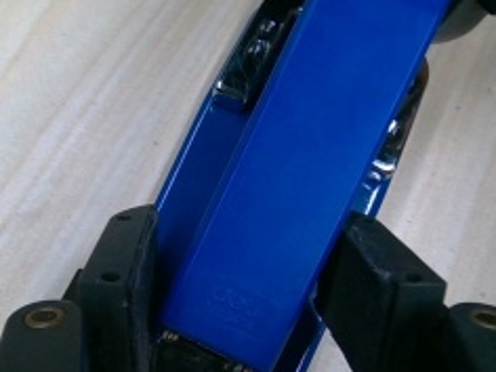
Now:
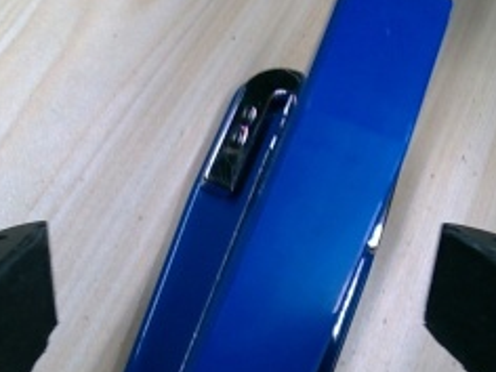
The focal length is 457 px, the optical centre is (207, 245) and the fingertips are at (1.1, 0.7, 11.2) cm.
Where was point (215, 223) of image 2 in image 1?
[222, 140]
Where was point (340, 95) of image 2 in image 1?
out of view
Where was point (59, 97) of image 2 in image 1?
[70, 21]
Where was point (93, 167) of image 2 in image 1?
[106, 91]
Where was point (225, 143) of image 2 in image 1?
[241, 56]
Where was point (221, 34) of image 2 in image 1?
out of view
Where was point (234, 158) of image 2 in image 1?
[249, 68]
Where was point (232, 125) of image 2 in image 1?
[247, 39]
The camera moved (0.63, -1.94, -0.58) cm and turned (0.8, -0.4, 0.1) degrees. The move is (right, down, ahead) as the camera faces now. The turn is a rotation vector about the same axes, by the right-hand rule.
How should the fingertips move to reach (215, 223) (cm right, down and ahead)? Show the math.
Match in image 1: (222, 140)
Lens distortion: small
Without the rotation = (222, 140) rotated by (-0.8, 0.4, -0.1) degrees = (225, 147)
Shift in y = 147 - 223 = -76 px
Pixels from centre = 147 - 245 = -98 px
Depth = (focal length · move down - pixels from centre · move ahead) / shift = (457 · (-1.94) - (-98) · (-0.58)) / (-76) = (-886.58 - 56.84) / (-76) = -943.42 / (-76) = 12.4 cm
Right of the camera = (x - centre x) · depth / focal length = (215 - 207) · 12.4 / 457 = 0.2 cm
Down from the camera = (y - centre y) · depth / focal length = (223 - 245) · 12.4 / 457 = -0.6 cm
Offset = (right, down, depth) - fingertips = (0.2, -0.6, 12.4) - (1.1, 0.7, 11.2) = (-0.9, -1.3, 1.2) cm
Between the fingers? maybe
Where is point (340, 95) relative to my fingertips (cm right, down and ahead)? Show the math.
Match in image 1: out of view, so can't triangulate
Estimated depth ≈ 9.0 cm
Right of the camera = (x - centre x) · depth / focal length = (340 - 207) · 9.0 / 457 = 2.6 cm
Down from the camera = (y - centre y) · depth / focal length = (95 - 245) · 9.0 / 457 = -3.0 cm
Offset = (right, down, depth) - fingertips = (2.6, -3.0, 9.0) - (1.1, 0.7, 11.2) = (1.5, -3.7, -2.2) cm
Between the fingers? no
